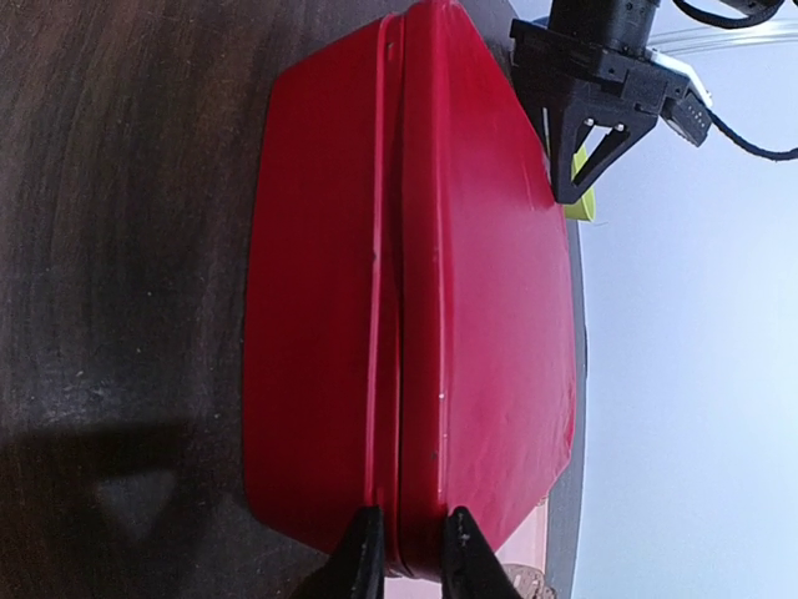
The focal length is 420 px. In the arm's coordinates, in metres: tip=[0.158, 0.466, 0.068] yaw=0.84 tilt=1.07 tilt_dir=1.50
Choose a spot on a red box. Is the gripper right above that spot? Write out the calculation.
Red box: at (412, 373)
Going straight down, the gripper lands at: (411, 523)
Error right in the picture ≈ -0.001 m
Error up in the picture ≈ 0.037 m
Picture right, in the arm's axes = (cos(yaw), sin(yaw)) = (cos(0.84), sin(0.84)) = (0.667, 0.745)
Picture up, in the arm's axes = (-sin(yaw), cos(yaw)) = (-0.745, 0.667)
Move = error right × picture right + error up × picture up = -0.001 × (0.667, 0.745) + 0.037 × (-0.745, 0.667) = (-0.028, 0.024) m
New position = tip + move = (0.158, 0.466) + (-0.028, 0.024) = (0.130, 0.490) m
Distance to move = √((-0.028)² + 0.024²) = 0.037 m
Lined up (within 0.02 m)? 0.037 ≥ 0.02, so no
